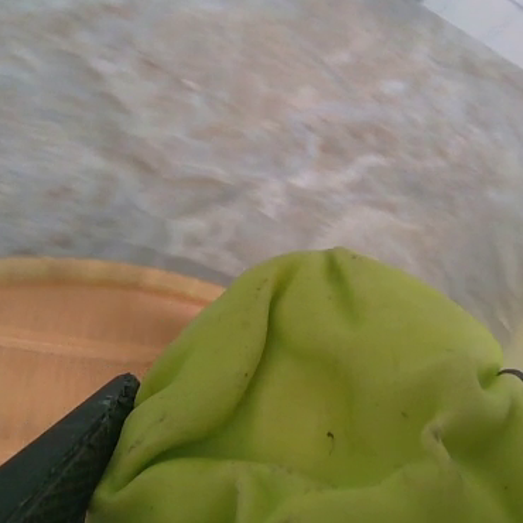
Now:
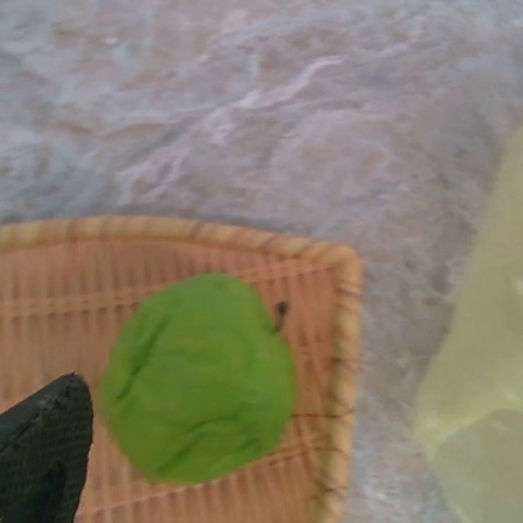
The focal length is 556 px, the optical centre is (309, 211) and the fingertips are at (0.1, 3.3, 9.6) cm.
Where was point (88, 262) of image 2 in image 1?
[134, 310]
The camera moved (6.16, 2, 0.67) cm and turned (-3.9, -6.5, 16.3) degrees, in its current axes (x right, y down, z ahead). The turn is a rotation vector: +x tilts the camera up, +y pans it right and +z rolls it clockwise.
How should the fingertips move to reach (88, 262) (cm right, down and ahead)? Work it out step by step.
In image 1: (134, 310)
Lens distortion: small
With the camera's turn undone = (134, 310) rotated by (3.9, 6.5, -16.3) degrees = (230, 304)
Parallax in x = 230 - 88 = 142 px
Pixels from centre = 230 - 309 = -79 px
Depth = (focal length × move right - pixels from centre × move ahead) / parallax = (556 × 6.16 - (-79) × 0.67) / 142 = (3424.96 - (-52.93)) / 142 = 3477.89 / 142 = 24.5 cm
Right of the camera = (x - centre x) × depth / focal length = (88 - 309) × 24.5 / 556 = -9.7 cm
Down from the camera = (y - centre y) × depth / focal length = (262 - 211) × 24.5 / 556 = 2.2 cm
Offset = (right, down, depth) - fingertips = (-9.7, 2.2, 24.5) - (0.1, 3.3, 9.6) = (-9.8, -1.1, 14.9) cm
Would closing now pinch that exact spot? no
